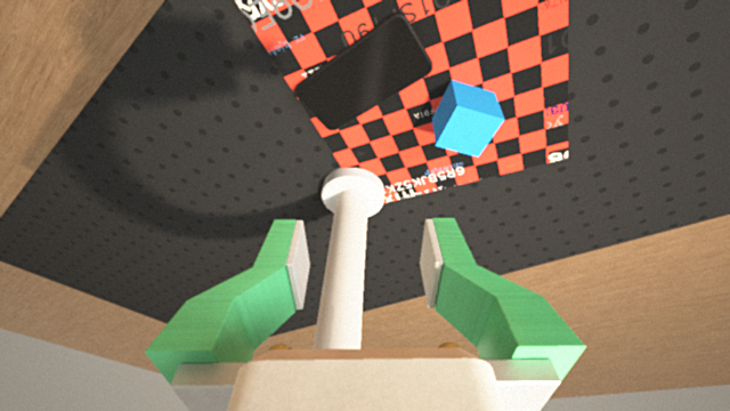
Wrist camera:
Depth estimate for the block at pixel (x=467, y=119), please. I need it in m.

About 0.335 m.

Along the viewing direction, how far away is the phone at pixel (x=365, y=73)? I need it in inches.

Estimated at 13.8 in.

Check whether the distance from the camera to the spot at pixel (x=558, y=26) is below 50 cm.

Yes.

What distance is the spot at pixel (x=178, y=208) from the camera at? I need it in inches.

Close to 21.9 in.

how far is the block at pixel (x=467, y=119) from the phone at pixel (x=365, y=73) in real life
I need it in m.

Looks like 0.115 m.

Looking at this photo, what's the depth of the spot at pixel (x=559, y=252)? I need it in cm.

Somewhere near 58.4 cm.

